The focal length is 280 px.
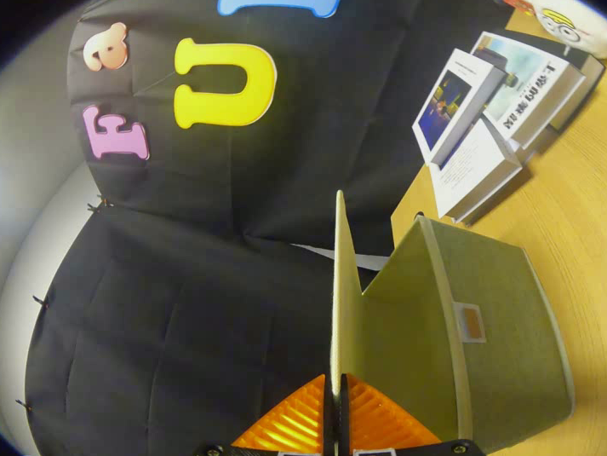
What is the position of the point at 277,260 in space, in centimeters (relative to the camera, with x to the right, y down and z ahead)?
(-10.0, 13.6, 103.3)

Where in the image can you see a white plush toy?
[571,20]

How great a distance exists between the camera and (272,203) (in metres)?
0.985

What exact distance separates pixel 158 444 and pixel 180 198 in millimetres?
1007

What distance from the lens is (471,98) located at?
12.47 inches

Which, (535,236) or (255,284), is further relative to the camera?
(255,284)

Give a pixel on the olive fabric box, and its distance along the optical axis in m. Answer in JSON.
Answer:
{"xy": [507, 331], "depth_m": 0.183}

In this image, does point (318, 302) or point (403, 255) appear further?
point (318, 302)

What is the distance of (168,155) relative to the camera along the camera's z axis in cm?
87.6

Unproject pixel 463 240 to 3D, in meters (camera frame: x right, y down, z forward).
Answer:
(0.169, 0.011, 0.262)

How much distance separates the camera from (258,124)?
0.747 meters

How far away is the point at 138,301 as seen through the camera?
0.835 meters

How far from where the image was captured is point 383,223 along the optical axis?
96.1cm

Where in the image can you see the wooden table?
(602,229)

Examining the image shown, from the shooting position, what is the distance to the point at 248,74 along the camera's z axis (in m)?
0.620

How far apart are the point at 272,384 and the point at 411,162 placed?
872 mm

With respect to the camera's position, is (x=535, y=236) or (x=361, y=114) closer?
(x=535, y=236)

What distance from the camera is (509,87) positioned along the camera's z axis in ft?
0.839

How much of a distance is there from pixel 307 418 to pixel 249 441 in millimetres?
27

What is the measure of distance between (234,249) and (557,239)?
0.988 m
